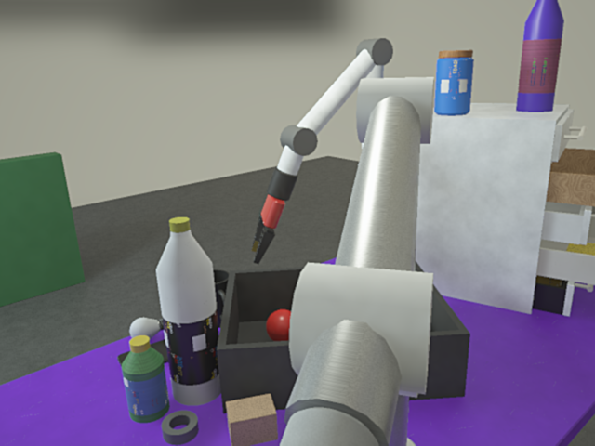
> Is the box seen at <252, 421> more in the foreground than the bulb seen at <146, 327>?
Yes
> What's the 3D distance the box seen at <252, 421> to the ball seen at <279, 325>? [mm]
253
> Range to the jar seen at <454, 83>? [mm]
1041
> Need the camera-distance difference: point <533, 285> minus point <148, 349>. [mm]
275
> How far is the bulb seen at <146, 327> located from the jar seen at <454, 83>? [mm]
812
